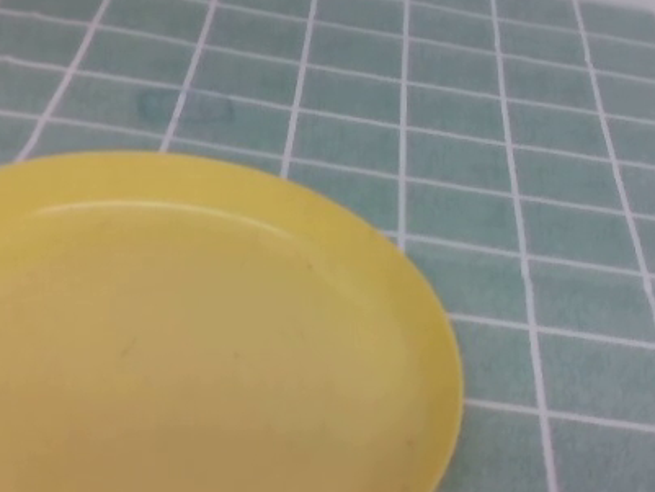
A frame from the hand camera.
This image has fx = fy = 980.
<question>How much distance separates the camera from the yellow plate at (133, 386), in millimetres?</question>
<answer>~301 millimetres.</answer>
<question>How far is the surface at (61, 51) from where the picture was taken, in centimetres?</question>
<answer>~43.2 centimetres.</answer>
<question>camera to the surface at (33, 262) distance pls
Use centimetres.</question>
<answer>~33.4 centimetres.</answer>
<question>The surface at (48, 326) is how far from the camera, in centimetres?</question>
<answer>~31.5 centimetres.</answer>
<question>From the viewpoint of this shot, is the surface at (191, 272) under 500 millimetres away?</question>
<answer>Yes.</answer>
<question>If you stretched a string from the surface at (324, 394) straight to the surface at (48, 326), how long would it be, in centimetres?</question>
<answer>~8.9 centimetres.</answer>
